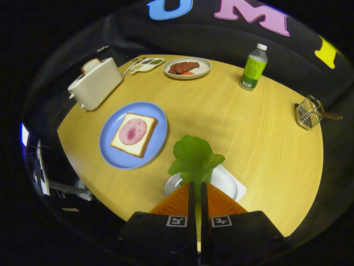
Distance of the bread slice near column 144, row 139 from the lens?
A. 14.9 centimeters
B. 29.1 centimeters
B.
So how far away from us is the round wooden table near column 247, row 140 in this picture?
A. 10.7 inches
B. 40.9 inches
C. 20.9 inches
A.
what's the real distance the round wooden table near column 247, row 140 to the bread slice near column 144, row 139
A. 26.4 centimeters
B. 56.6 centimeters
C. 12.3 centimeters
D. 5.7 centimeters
A.
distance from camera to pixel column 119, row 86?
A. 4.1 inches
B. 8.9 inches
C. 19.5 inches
C.
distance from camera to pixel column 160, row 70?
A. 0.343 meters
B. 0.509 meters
B.
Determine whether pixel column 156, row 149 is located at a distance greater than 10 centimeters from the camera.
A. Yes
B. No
A.
